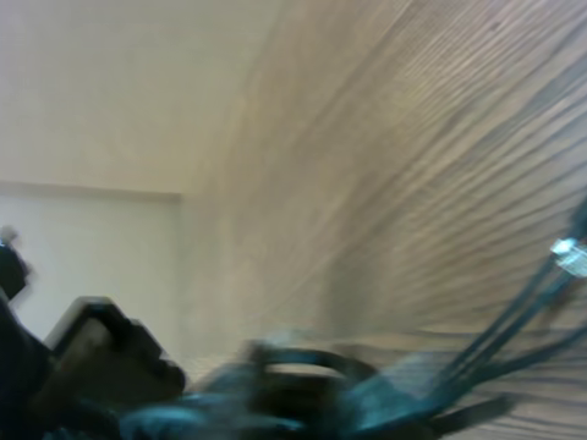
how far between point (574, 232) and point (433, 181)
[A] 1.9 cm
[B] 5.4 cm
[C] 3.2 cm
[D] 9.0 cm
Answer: D
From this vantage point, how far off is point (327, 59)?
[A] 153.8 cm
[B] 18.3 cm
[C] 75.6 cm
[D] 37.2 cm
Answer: D
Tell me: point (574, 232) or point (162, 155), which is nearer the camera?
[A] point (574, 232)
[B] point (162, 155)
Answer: A
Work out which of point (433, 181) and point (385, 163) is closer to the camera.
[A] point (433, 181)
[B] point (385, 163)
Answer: A
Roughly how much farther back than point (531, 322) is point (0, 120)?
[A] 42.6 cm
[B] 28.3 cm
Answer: A
